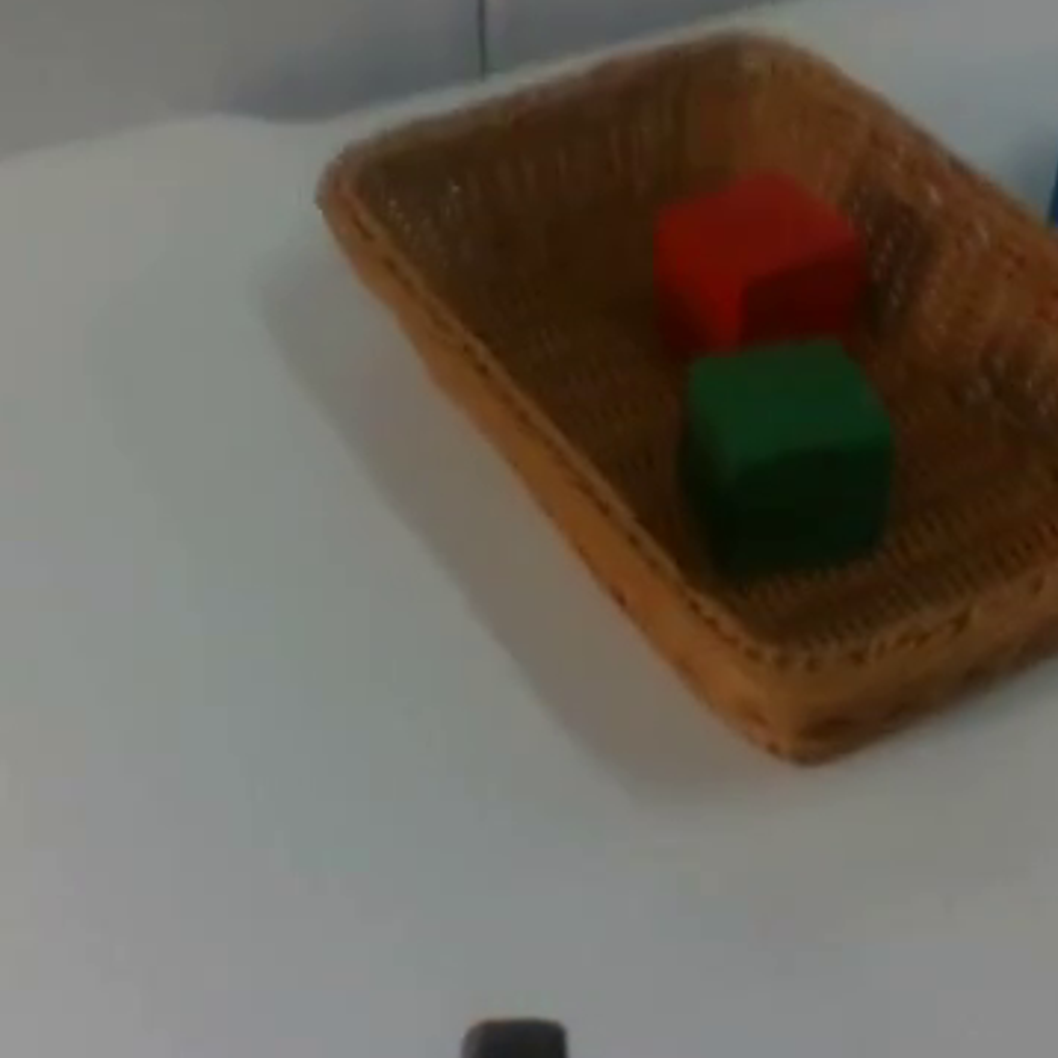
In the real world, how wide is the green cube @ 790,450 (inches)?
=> 2.6 inches
